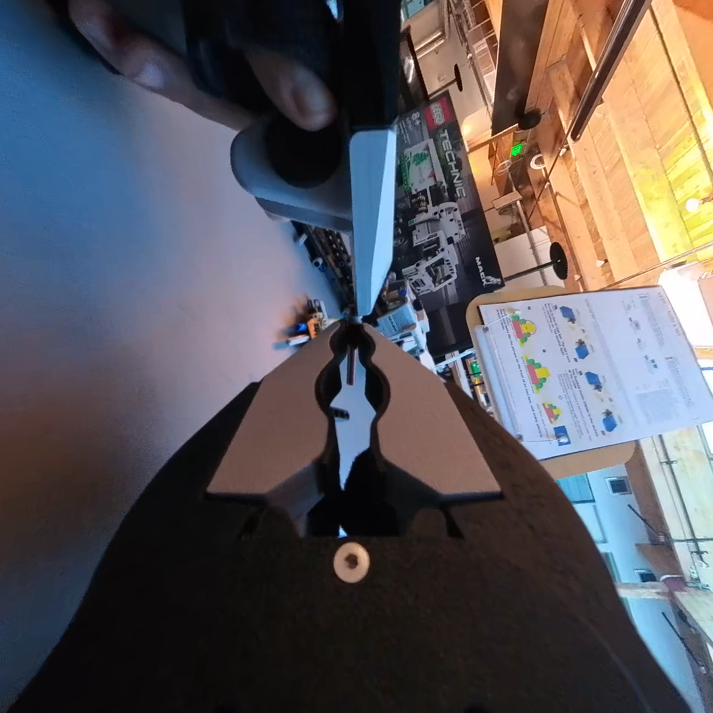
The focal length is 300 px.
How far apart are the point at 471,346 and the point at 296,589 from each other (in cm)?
141.6

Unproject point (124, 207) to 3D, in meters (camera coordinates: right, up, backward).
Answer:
(-0.093, 0.060, -0.120)

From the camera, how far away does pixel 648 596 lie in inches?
192.68

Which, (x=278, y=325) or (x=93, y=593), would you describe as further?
(x=278, y=325)

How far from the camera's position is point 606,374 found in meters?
0.552

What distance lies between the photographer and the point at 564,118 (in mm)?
4769

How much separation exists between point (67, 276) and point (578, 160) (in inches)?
263.44

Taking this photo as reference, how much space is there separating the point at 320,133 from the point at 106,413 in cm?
11.7

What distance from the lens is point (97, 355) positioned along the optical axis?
0.097 metres

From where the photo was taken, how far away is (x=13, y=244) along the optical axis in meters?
0.086

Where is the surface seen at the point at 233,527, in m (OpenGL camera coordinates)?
(-0.024, -0.033, -0.058)

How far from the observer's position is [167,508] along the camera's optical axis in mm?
61

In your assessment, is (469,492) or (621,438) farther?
(621,438)

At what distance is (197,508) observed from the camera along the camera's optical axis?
6.1cm

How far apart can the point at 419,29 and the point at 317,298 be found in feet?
22.484

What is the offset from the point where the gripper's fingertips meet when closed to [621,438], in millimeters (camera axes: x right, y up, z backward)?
(458, -157, -365)

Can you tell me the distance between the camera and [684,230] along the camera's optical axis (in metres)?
3.492

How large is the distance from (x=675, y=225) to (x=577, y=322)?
4.687m

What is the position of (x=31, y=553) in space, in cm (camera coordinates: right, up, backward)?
(-7.9, -4.8, -7.2)

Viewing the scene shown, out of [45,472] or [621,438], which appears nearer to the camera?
[45,472]

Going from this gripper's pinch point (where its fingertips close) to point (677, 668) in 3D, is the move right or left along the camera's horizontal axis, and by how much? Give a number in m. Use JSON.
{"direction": "right", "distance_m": 4.834}

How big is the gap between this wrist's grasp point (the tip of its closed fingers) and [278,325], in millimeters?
64

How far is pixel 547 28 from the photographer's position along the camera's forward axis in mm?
4236

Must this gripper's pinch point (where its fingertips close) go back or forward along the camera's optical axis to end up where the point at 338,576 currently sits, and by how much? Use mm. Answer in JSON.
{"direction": "back", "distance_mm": 104}

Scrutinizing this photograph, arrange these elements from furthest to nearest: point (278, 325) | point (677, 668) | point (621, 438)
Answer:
1. point (677, 668)
2. point (621, 438)
3. point (278, 325)

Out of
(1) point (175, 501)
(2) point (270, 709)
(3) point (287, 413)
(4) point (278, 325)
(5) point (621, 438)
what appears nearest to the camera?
(2) point (270, 709)

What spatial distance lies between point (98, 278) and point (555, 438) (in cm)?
60.9
